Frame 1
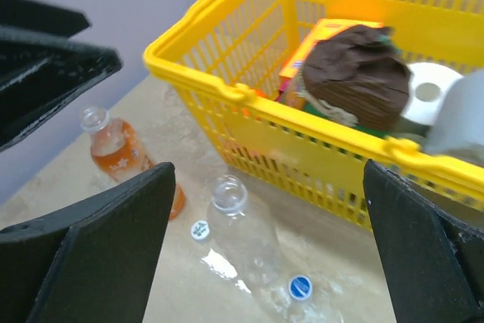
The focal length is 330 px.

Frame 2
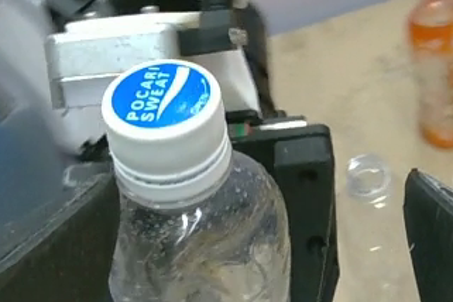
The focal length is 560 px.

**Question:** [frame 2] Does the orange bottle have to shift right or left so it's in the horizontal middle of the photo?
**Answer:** left

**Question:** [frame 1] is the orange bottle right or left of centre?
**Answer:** left

